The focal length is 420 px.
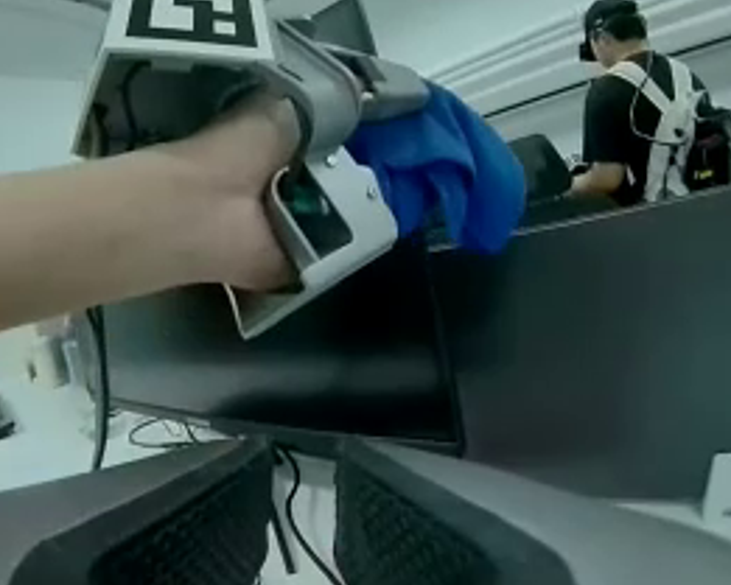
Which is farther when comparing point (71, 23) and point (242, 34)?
point (71, 23)

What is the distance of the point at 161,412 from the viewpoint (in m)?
0.51

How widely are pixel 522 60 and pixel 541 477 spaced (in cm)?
306.4

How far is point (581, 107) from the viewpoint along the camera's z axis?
288.8 centimetres

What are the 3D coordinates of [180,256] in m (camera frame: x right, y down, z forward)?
(-0.069, -0.012, 0.148)

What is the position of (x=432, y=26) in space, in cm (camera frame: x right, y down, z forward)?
(59.8, -209.5, 298.8)

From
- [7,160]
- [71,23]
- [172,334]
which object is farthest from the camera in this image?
[71,23]

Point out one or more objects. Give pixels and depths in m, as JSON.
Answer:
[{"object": "cloth", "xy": [457, 172], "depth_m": 0.246}]

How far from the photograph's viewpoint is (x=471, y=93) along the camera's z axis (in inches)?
119.95

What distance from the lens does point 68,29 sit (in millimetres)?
2191

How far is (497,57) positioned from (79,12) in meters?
3.11

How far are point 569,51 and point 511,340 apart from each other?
10.124 feet

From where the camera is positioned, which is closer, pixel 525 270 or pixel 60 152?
pixel 525 270

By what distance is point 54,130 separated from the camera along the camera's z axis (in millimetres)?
2062

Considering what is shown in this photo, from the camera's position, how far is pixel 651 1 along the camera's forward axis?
6.806 feet

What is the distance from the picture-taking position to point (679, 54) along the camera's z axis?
243.0 centimetres

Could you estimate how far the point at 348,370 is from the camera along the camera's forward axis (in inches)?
13.61

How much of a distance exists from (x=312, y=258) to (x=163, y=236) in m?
0.06
